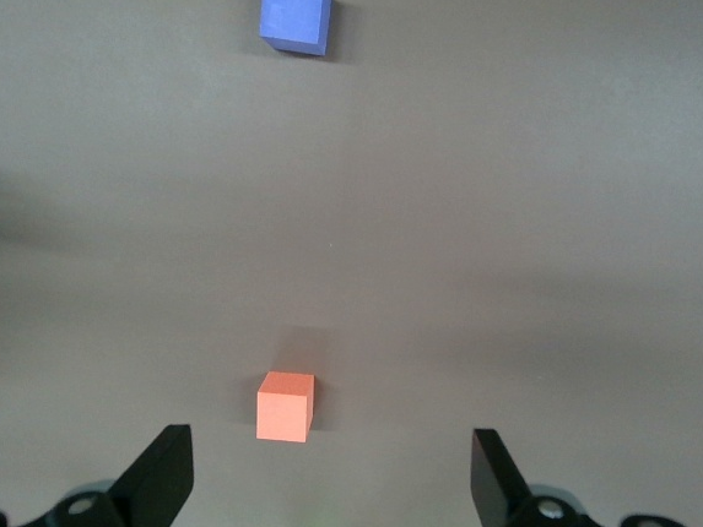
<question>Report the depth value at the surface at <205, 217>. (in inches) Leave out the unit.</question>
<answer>22.9</answer>
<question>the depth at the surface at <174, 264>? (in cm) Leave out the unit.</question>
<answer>59.8</answer>
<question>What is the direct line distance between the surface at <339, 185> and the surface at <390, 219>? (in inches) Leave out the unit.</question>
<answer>2.9</answer>
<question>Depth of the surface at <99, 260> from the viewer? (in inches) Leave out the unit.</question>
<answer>23.7</answer>
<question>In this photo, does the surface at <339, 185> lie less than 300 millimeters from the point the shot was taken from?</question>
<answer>Nope.</answer>
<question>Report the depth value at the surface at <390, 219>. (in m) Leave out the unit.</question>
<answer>0.570</answer>
